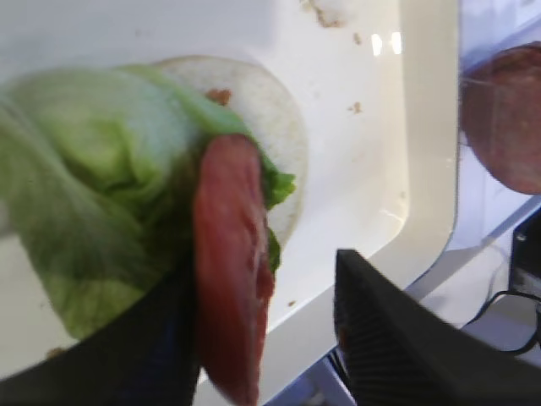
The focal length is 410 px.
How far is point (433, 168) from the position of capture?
0.220 metres

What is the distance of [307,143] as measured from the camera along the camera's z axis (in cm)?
17.8

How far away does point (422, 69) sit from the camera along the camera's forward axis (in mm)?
192

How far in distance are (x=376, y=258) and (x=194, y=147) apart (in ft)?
0.522

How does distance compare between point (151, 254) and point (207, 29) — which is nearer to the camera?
point (151, 254)

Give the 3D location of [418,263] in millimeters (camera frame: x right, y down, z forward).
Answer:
(83, 45, 235)

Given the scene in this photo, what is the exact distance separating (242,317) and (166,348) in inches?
1.01

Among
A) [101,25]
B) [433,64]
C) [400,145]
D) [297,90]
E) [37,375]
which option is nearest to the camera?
[37,375]

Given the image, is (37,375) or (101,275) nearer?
(37,375)

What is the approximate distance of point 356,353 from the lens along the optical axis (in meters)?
0.098

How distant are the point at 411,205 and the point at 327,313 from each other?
0.079 m

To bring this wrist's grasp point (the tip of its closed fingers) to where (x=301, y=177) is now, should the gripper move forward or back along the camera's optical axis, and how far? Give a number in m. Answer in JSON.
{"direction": "forward", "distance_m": 0.053}

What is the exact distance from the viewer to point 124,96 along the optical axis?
0.108m

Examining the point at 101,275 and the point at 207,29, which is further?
the point at 207,29

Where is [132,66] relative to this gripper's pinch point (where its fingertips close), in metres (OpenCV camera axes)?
(-0.042, -0.062, 0.001)

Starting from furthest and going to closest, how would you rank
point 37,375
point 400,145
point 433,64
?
point 400,145 → point 433,64 → point 37,375

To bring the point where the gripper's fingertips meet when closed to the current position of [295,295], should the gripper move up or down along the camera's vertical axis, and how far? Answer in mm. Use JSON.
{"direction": "down", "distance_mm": 30}

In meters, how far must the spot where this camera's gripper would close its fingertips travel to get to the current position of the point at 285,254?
0.078

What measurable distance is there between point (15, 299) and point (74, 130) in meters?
0.067

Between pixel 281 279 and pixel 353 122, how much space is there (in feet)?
0.273

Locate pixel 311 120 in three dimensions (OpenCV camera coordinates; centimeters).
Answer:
(1.7, -2.7, 17.6)

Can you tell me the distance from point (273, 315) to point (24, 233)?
0.133 metres

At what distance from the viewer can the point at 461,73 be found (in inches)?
7.25

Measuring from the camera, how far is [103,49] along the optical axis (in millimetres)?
122

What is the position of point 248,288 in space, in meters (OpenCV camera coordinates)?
(-0.005, 0.025, 0.098)

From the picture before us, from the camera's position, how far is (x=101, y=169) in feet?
0.351

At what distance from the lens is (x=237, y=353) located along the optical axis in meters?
0.099
